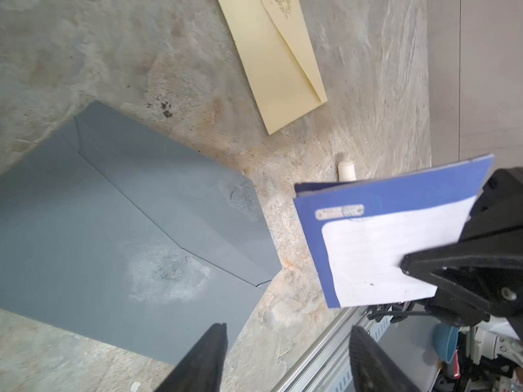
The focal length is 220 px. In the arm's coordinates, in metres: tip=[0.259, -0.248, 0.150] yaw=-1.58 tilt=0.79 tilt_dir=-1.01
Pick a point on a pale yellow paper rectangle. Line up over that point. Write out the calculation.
Pale yellow paper rectangle: at (268, 26)
Where the gripper would land: (186, 259)
Error right in the picture ≈ 0.084 m
Error up in the picture ≈ 0.221 m
Picture right, in the arm's axes = (cos(yaw), sin(yaw)) = (cos(-1.58), sin(-1.58)) = (-0.009, -1.000)
Picture up, in the arm's axes = (-sin(yaw), cos(yaw)) = (1.000, -0.009)
Move = error right × picture right + error up × picture up = 0.084 × (-0.009, -1.000) + 0.221 × (1.000, -0.009) = (0.220, -0.086) m
Target = tip + move = (0.259, -0.248) + (0.220, -0.086) = (0.479, -0.334) m
Distance to move = √(0.220² + (-0.086)²) = 0.236 m
Lined up before moving (within 0.02 m)? 0.236 ≥ 0.02, so no
